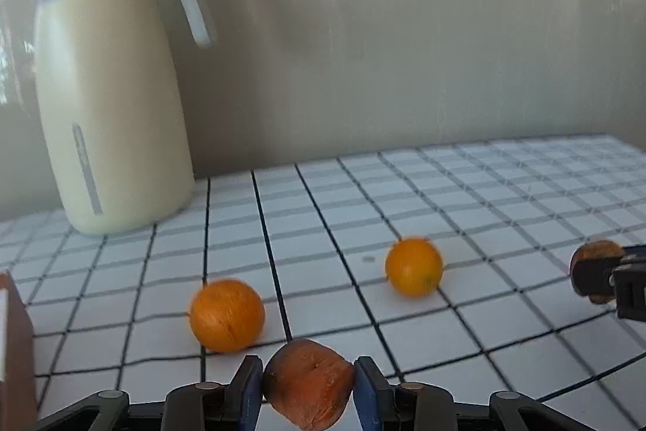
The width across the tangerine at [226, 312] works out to 39 millimeters.
